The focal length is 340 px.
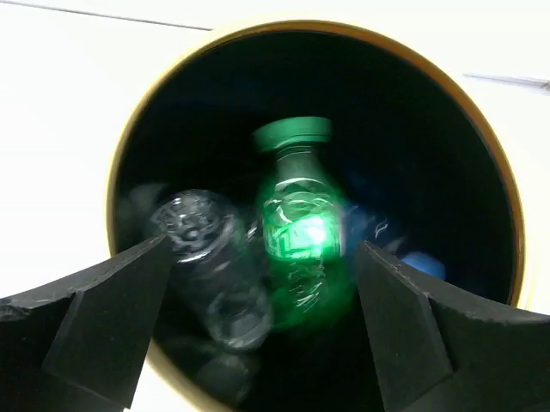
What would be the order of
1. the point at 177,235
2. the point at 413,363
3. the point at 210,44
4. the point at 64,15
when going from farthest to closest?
the point at 64,15 → the point at 177,235 → the point at 210,44 → the point at 413,363

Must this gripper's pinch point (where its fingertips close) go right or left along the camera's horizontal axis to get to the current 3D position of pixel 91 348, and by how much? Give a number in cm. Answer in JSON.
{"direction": "left", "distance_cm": 4.2}

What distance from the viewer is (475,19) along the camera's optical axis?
45.9 centimetres

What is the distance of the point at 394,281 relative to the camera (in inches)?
3.96

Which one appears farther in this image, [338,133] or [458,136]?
[338,133]

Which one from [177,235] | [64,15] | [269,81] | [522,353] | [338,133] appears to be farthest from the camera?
[64,15]

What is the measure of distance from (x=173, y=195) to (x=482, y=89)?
543 millimetres

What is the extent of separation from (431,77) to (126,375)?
0.22 metres

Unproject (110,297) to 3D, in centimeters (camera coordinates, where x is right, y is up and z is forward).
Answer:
(-4.7, -2.5, 9.6)

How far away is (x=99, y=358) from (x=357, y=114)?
23.6 centimetres

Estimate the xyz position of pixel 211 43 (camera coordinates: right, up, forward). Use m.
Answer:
(-0.034, 0.089, 0.179)

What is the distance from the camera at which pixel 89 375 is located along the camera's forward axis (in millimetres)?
87

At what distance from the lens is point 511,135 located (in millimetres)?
523

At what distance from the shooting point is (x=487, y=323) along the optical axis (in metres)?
0.06

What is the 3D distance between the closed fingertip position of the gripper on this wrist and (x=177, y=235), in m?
0.08

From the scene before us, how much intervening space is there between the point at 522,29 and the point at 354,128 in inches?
15.48

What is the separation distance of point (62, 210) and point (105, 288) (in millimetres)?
363

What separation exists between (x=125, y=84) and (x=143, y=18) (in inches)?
4.22

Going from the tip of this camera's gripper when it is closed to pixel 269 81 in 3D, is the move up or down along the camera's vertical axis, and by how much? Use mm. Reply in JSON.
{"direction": "up", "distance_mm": 105}

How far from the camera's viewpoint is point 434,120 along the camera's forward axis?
0.23m

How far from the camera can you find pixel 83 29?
0.46 m

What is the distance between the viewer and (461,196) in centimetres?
22.7

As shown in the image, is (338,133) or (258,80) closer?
(258,80)

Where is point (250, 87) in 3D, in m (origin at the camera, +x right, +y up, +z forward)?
(-0.017, 0.083, 0.229)

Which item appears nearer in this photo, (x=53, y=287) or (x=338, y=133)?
(x=53, y=287)

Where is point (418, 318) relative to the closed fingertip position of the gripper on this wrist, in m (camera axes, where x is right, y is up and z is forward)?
(0.042, -0.011, -0.065)

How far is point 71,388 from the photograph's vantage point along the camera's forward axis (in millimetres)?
80
